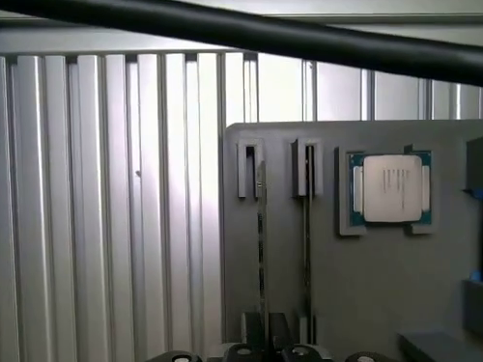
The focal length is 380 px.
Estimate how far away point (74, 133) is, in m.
0.257
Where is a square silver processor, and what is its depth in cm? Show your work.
Position in the image: (391, 183)
Edges: (354, 188), (430, 188)
Span in the image = 430 - 354 = 76 px
True span ~ 4.9 cm
Distance from the camera = focal length * true span / span in the image = 380 * 4.9 / 76 = 24.5 cm
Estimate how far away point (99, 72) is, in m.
0.255
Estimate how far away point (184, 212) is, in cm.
26.0
